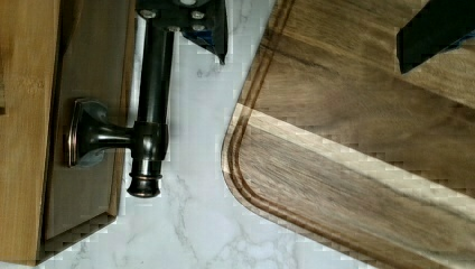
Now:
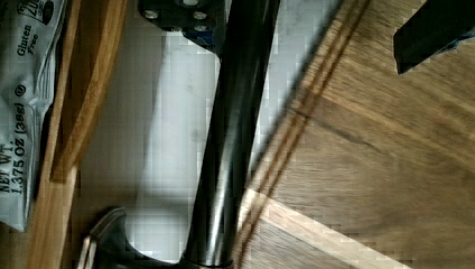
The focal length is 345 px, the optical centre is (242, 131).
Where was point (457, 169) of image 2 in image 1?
[386, 77]
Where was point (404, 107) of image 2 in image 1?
[343, 35]
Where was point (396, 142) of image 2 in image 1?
[338, 62]
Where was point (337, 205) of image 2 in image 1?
[300, 110]
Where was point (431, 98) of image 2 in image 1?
[362, 27]
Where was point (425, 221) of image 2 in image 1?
[365, 116]
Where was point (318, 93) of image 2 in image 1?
[280, 32]
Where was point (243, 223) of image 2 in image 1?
[236, 127]
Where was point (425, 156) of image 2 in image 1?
[361, 69]
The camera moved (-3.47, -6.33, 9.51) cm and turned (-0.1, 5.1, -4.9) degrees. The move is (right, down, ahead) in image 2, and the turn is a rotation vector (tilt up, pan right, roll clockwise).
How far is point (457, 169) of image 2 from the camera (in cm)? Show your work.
In image 1: (386, 77)
Lens distortion: small
With the camera's turn undone = (386, 77) rotated by (0.1, -5.1, 4.9) degrees = (355, 89)
Parallax in x = 355 - 457 = -102 px
Pixels from centre = 355 - 242 = 113 px
Depth = (focal length × move right - pixels from centre × move ahead) / parallax = (345 × (-3.47) - 113 × 9.51) / (-102) = (-1197.15 - 1074.63) / (-102) = -2271.78 / (-102) = 22.3 cm
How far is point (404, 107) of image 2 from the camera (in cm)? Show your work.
In image 1: (343, 35)
Lens distortion: small
With the camera's turn undone = (343, 35) rotated by (0.1, -5.1, 4.9) degrees = (318, 44)
Parallax in x = 318 - 404 = -86 px
Pixels from centre = 318 - 242 = 76 px
Depth = (focal length × move right - pixels from centre × move ahead) / parallax = (345 × (-3.47) - 76 × 9.51) / (-86) = (-1197.15 - 722.76) / (-86) = -1919.91 / (-86) = 22.3 cm
